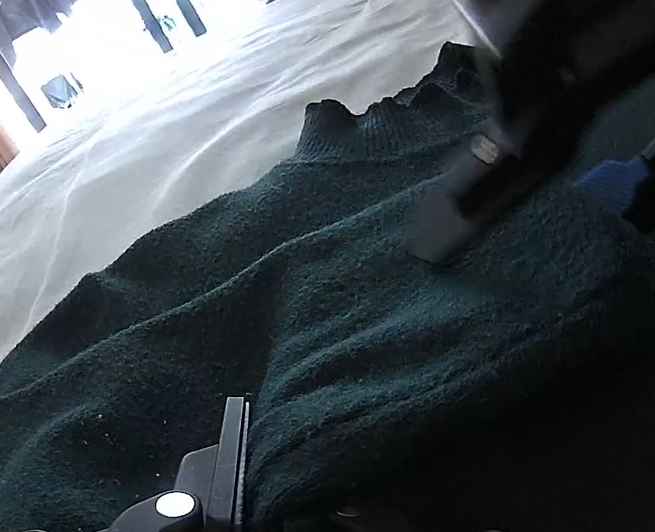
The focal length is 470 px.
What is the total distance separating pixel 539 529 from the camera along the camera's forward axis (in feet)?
0.31

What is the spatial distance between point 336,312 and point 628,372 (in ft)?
0.29

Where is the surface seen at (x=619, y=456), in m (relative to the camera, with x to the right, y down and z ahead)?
(0.081, 0.048, 0.103)

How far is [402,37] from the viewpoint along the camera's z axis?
1.262ft

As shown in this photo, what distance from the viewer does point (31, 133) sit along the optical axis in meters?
1.97

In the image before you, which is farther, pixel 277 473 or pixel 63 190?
pixel 63 190

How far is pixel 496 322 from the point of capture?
11.5cm

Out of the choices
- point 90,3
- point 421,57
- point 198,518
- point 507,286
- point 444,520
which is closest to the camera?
point 198,518

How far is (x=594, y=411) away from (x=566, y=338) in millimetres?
28

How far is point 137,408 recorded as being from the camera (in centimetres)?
13.0

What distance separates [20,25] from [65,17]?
24.6 cm

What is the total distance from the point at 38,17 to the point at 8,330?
2.43 meters

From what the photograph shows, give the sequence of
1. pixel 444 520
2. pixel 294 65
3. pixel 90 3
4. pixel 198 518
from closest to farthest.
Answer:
1. pixel 198 518
2. pixel 444 520
3. pixel 294 65
4. pixel 90 3

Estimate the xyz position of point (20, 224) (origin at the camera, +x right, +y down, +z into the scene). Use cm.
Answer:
(-27.6, -4.3, 36.7)

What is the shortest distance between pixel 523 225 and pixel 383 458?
0.286 feet

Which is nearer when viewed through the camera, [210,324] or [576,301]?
[576,301]

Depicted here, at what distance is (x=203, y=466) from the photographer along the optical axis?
0.09 m

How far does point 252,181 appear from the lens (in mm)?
248

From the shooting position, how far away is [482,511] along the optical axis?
10.1 centimetres

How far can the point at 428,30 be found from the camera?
1.241 ft

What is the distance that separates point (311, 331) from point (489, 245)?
0.06 m

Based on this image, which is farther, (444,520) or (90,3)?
(90,3)

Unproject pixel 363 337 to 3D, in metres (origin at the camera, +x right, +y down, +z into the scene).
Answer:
(0.009, 0.018, 0.122)
